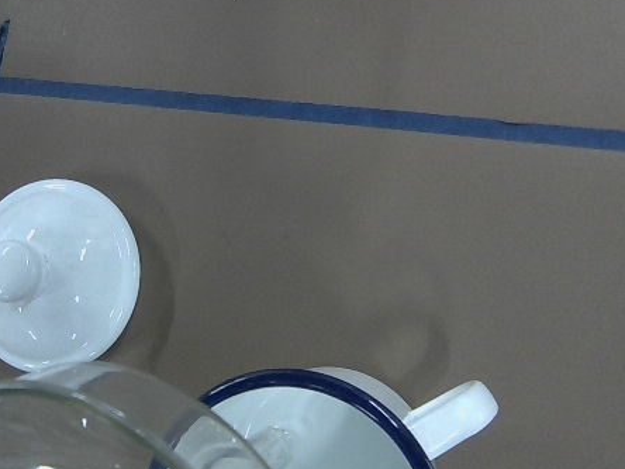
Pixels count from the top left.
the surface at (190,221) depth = 352 mm
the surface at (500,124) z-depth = 324 mm
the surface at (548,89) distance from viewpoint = 321 mm
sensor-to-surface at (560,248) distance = 311 mm
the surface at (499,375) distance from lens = 309 mm
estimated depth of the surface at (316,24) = 350 mm
